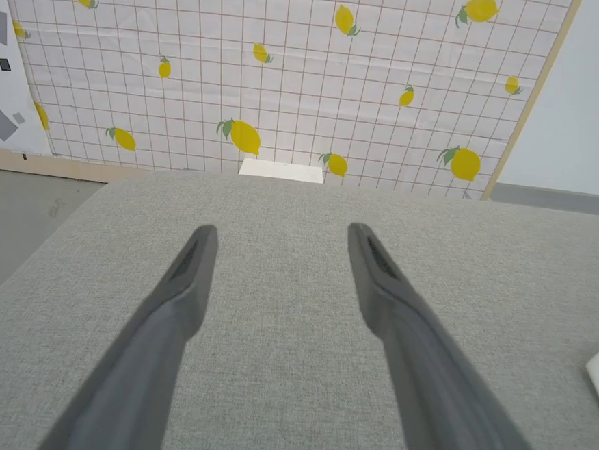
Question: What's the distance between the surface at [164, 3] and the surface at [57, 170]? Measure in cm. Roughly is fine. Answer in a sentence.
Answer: A straight line from the surface at [164, 3] to the surface at [57, 170] would be 59 cm long.

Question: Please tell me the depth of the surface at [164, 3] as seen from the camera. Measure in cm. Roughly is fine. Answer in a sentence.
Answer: Seen from the camera, the surface at [164, 3] lies at a depth of 68 cm.

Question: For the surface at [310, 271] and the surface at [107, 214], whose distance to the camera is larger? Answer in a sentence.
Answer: Between the surface at [310, 271] and the surface at [107, 214], the object deeper in the scene is the surface at [107, 214].

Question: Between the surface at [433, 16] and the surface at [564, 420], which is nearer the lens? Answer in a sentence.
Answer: Comparing the surface at [564, 420] and the surface at [433, 16], the smaller distance from the camera belongs to the surface at [564, 420].

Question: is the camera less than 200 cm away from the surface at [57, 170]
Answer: yes

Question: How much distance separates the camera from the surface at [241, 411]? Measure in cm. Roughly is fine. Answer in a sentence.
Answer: In camera coordinates, the surface at [241, 411] has a depth of 18 cm.

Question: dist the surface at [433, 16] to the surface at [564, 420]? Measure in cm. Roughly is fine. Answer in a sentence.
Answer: The surface at [433, 16] and the surface at [564, 420] sit about 76 cm from each other.

